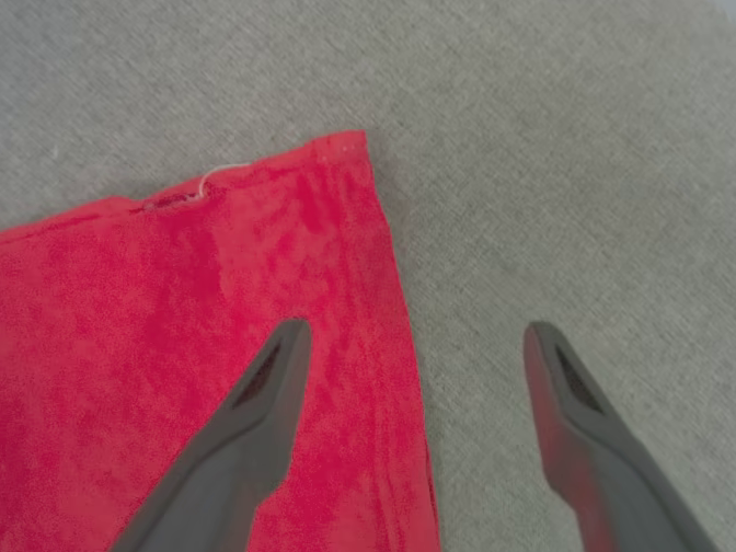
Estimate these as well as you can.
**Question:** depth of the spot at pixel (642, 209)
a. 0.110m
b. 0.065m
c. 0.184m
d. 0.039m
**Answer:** c

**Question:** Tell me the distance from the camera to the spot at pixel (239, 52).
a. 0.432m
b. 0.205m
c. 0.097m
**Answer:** b

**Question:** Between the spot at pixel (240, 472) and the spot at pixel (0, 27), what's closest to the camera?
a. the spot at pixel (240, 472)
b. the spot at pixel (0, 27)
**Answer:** a

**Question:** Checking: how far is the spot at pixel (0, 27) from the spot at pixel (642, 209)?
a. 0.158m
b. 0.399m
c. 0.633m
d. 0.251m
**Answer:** d

